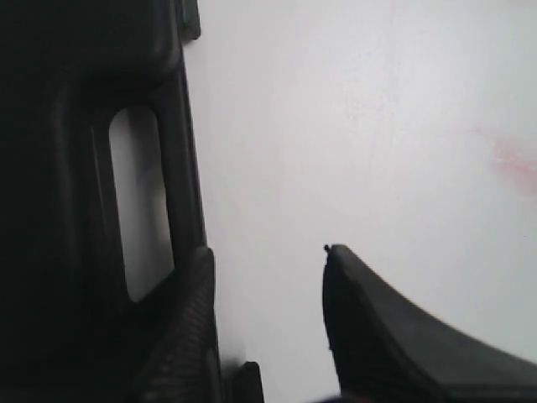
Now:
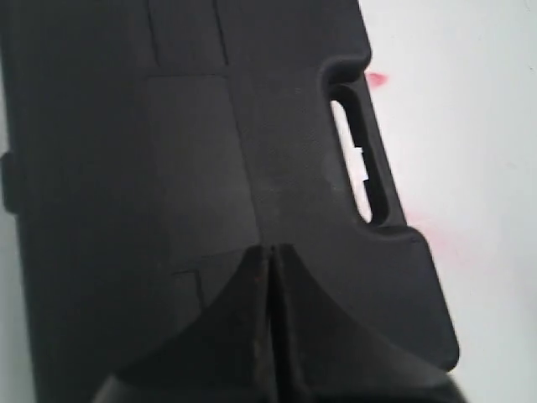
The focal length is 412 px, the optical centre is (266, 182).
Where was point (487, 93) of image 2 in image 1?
out of view
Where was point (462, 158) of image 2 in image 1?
out of view
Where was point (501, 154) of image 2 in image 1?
out of view
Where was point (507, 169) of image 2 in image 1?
out of view
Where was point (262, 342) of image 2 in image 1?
on the gripper
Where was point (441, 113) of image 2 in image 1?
out of view
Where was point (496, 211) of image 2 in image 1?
out of view
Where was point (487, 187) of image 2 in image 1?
out of view
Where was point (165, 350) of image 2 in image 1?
on the gripper
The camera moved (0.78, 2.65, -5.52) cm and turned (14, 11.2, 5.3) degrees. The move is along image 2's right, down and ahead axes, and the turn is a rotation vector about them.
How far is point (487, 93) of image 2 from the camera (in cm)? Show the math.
Match in image 1: out of view, so can't triangulate
Depth ≈ 35.6 cm
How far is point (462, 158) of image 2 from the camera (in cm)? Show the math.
Match in image 1: out of view, so can't triangulate
Depth ≈ 33.2 cm
